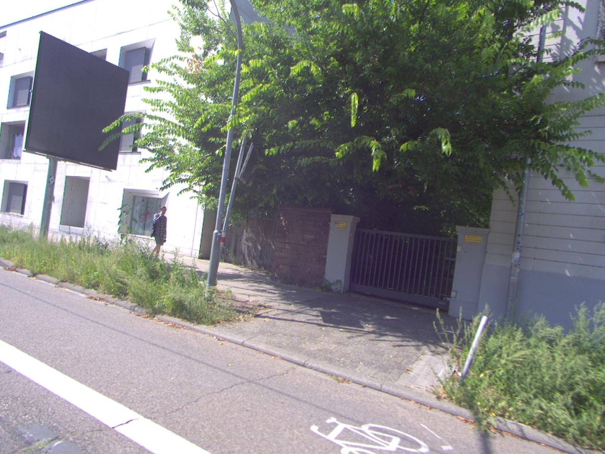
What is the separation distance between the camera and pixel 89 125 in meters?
11.0

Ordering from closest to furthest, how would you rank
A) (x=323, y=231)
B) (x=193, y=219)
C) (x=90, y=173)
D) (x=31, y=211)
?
1. (x=323, y=231)
2. (x=193, y=219)
3. (x=90, y=173)
4. (x=31, y=211)

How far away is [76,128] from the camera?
10.7 meters

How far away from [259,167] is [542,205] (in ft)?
20.2

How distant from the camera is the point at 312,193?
30.0ft

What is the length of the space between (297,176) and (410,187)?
2.64 m

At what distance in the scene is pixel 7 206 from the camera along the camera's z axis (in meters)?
24.3

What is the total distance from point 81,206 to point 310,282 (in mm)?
17191

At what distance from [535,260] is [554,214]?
979 mm

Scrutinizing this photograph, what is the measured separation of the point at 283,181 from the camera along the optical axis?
9129mm

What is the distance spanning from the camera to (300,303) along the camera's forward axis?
8198mm

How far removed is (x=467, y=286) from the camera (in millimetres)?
8522

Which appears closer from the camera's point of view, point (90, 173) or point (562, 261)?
point (562, 261)

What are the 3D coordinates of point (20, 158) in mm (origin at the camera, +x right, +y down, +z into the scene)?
(-17799, -4175, 23224)

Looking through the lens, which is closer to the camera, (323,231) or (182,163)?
(323,231)

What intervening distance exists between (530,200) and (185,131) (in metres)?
7.80

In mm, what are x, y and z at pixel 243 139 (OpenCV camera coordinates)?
(-1162, -1653, 7346)

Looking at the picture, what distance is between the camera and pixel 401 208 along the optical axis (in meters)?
14.8

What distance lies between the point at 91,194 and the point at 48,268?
12.2m

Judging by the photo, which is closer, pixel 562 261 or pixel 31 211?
pixel 562 261

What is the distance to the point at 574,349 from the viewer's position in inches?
163

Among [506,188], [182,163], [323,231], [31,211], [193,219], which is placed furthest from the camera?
[31,211]

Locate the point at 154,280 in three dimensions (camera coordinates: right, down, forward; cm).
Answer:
(-311, 108, 771)
